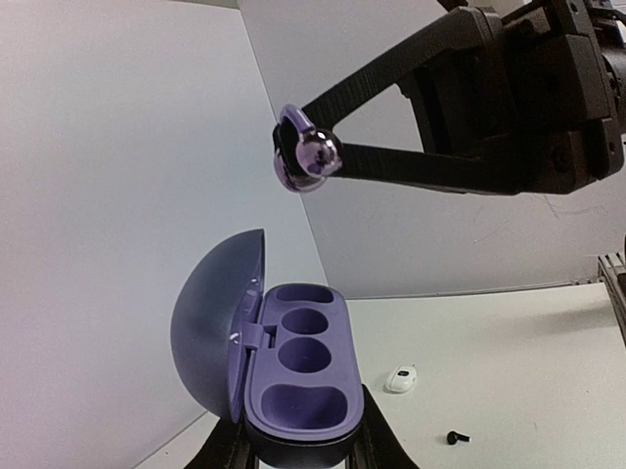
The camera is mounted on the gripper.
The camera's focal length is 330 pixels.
which of point x=365, y=235 and the charging case at pixel x=294, y=386 does the camera see from farther away
Don't guess: give "unknown" if it isn't shown. point x=365, y=235
Give the pixel coordinates of the table. Don't guess: give "unknown" if it isn't shown. x=528, y=371
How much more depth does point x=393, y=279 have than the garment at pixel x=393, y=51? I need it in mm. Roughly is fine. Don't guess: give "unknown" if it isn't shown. unknown
Find the distance between point x=431, y=443 and point x=565, y=317. I need it in mm. Roughly is fine. 353 mm
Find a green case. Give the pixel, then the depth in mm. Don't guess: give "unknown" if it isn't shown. unknown
Please give distance of point x=516, y=268 from point x=574, y=120. I need it in mm. Roughly is fine. 736 mm
Give a pixel on a shiny purple earbud, and its distance along the optical axis in mm. Don't guess: give "unknown" if it isn't shown. x=308, y=157, 87 mm
